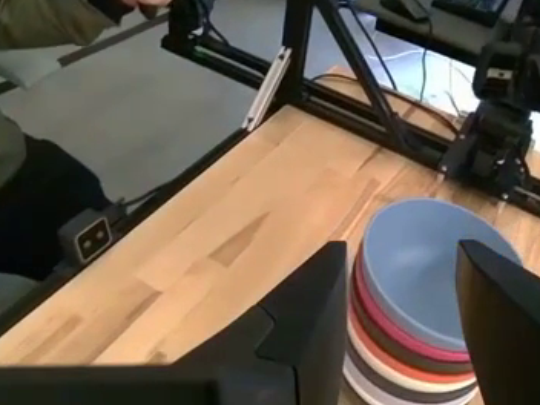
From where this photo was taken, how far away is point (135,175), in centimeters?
Depth: 194.0 centimeters.
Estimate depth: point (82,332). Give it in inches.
Estimated at 22.8 inches.
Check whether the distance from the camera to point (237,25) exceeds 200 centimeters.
yes
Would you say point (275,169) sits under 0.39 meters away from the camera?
no
